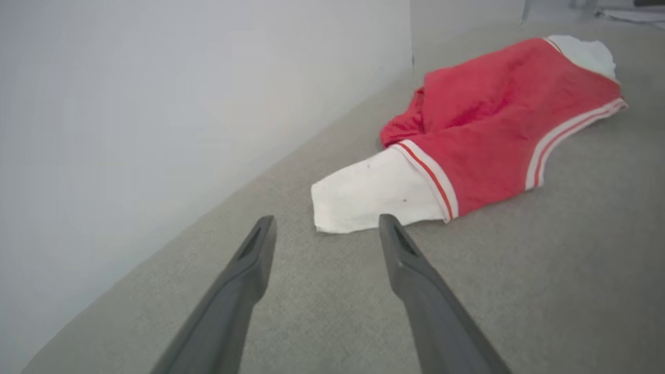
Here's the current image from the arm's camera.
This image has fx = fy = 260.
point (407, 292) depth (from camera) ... 7.5 centimetres
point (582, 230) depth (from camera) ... 19.7 centimetres
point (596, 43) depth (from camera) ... 30.2 centimetres
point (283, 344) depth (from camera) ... 20.3 centimetres
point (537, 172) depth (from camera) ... 23.0 centimetres
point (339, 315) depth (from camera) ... 20.5 centimetres
